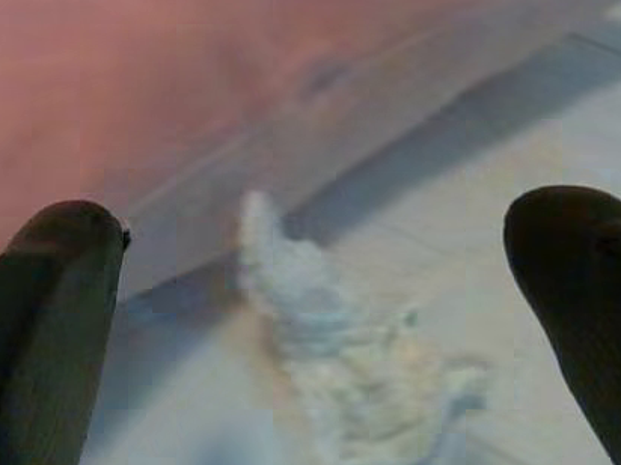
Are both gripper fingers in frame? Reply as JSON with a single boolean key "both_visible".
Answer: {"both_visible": true}
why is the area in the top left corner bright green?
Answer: It's not green, it's reddish-pink.
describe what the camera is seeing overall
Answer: Blurry close-up of a pale, lumpy, crumpled-looking item on a light surface, with two dark gripper fingers at the left and right edges. A reddish-pink area fills the upper left, bordered by a greyish band running diagonally with a dark shadow along it.
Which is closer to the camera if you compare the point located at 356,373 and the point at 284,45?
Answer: the point at 284,45
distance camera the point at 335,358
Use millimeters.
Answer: ~226mm
